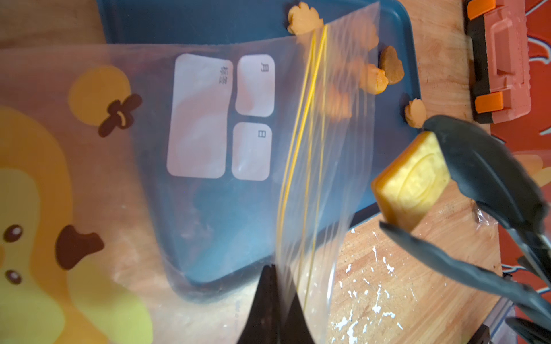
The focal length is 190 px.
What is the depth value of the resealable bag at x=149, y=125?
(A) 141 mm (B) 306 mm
(A)

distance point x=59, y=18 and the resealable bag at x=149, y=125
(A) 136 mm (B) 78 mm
(B)

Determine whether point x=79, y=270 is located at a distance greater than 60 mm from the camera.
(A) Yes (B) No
(A)

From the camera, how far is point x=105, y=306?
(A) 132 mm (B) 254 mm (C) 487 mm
(A)

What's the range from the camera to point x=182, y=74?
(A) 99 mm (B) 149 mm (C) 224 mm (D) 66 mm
(B)

